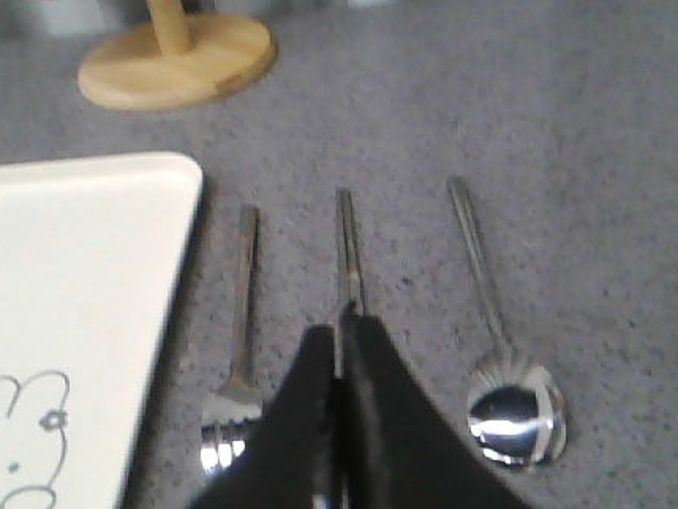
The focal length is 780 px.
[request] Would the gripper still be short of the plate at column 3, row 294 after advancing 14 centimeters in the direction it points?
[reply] yep
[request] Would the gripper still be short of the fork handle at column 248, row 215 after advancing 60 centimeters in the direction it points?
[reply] nope
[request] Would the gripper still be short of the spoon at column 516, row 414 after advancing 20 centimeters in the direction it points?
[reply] nope
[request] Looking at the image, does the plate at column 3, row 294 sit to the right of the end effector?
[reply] nope
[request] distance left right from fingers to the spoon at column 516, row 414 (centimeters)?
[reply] right 6.6 centimeters
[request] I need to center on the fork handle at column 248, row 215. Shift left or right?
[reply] left
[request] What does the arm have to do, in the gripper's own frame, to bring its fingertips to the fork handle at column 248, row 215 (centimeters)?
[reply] left 5.0 centimeters; down 10.4 centimeters; forward 29.1 centimeters
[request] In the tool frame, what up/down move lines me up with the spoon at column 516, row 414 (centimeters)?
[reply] down 12.1 centimeters
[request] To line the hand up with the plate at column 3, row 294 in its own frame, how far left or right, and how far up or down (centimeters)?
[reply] left 17.0 centimeters; down 12.9 centimeters
